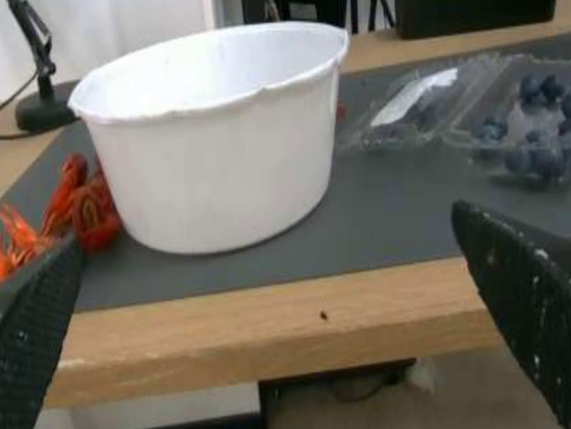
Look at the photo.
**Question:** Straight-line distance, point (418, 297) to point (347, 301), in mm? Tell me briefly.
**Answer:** The segment joining point (418, 297) and point (347, 301) has a length of 40mm.

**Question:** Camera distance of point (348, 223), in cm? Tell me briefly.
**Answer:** Point (348, 223) sits 33.7cm from the camera.

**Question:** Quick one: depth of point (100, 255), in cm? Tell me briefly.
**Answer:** Seen from the camera, point (100, 255) lies at a depth of 33.5cm.

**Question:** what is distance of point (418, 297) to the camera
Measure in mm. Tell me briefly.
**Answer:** The distance from the camera to point (418, 297) is 269mm.

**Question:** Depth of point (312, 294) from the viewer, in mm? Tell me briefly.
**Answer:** In this image, the depth of point (312, 294) is roughly 280mm.

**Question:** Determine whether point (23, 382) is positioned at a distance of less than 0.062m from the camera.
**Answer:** no

